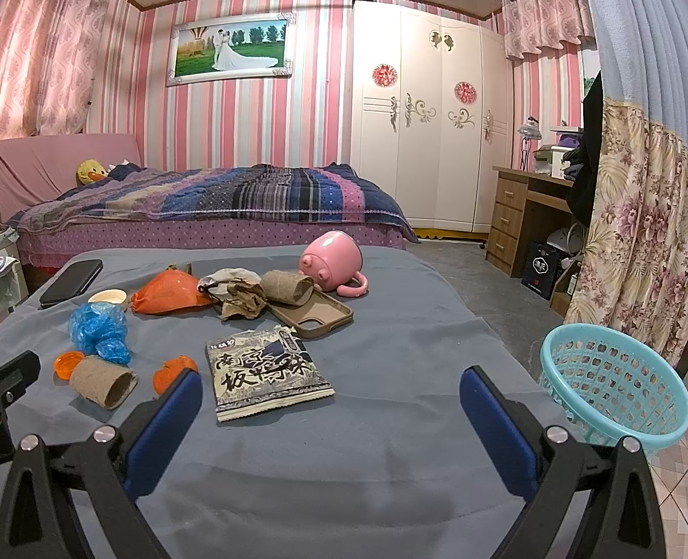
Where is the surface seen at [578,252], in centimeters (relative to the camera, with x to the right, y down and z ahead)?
(142.3, -15.7, 149.5)

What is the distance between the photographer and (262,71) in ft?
8.212

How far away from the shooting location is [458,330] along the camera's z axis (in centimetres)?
35.1

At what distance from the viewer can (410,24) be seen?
1992 mm

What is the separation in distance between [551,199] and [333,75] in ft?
7.602

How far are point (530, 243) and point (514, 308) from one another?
631 mm

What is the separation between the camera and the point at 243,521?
0.459 ft

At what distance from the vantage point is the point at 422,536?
5.39 inches

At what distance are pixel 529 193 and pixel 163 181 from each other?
2.475 metres

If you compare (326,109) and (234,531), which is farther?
(326,109)

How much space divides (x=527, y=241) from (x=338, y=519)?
216.6cm

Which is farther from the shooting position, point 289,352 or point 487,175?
point 487,175

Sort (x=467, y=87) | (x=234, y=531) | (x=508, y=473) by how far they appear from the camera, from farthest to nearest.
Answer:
(x=467, y=87) > (x=234, y=531) > (x=508, y=473)

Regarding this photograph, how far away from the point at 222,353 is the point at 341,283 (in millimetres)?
206

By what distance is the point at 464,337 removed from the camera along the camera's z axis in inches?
13.47

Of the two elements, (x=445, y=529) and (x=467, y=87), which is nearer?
(x=445, y=529)

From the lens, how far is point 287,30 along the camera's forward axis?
2.347 metres

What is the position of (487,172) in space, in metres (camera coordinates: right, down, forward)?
(1.332, -0.984, 2.551)

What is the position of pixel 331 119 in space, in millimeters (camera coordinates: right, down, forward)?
(-109, -1579, 2806)

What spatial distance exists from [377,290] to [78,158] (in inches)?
102.28

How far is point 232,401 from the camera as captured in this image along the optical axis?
8.71 inches

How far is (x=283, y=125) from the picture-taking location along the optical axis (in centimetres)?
277.5

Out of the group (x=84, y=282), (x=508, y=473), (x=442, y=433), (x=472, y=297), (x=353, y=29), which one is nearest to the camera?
(x=508, y=473)
